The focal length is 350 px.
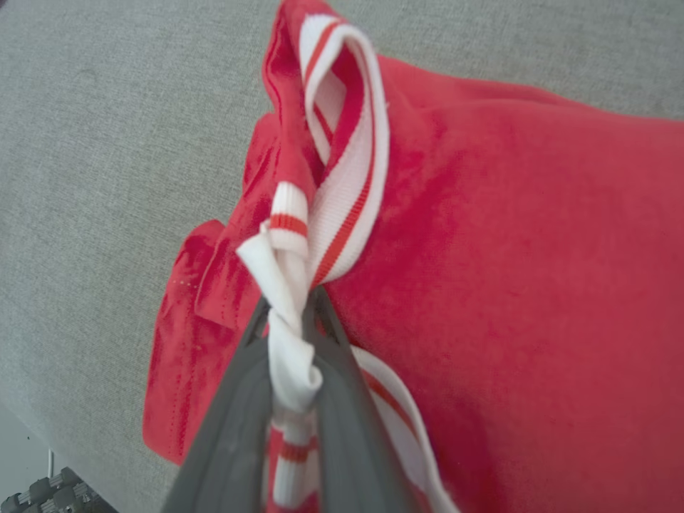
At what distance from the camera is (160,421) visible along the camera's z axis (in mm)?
131

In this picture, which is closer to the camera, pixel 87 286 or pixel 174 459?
pixel 174 459

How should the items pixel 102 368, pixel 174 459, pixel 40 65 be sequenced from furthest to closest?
pixel 40 65 > pixel 102 368 > pixel 174 459

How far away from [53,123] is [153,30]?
0.085 meters

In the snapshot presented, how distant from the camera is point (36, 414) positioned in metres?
0.169

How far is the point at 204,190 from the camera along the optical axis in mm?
161

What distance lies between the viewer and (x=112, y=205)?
0.174m

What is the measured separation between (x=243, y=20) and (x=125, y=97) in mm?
78

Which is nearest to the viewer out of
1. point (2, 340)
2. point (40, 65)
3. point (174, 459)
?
point (174, 459)

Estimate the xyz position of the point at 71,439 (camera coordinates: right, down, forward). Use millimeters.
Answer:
(-142, 96, 159)

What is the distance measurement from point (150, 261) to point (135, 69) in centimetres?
11.6

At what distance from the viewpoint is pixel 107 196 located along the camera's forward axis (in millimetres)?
176

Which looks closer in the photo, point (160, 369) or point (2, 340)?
point (160, 369)

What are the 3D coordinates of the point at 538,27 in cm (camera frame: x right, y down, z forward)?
(7.5, -8.8, 14.4)

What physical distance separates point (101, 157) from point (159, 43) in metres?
0.072

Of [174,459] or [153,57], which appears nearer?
[174,459]

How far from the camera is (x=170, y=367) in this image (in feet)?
0.428

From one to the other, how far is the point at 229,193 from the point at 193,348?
7.1 centimetres

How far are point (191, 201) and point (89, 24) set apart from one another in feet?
0.537

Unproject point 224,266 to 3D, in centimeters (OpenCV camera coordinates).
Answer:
(-4.6, 0.4, 13.1)

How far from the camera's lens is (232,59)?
17.5 centimetres

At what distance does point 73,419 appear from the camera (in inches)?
6.30

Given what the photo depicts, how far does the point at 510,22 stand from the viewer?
0.147 m
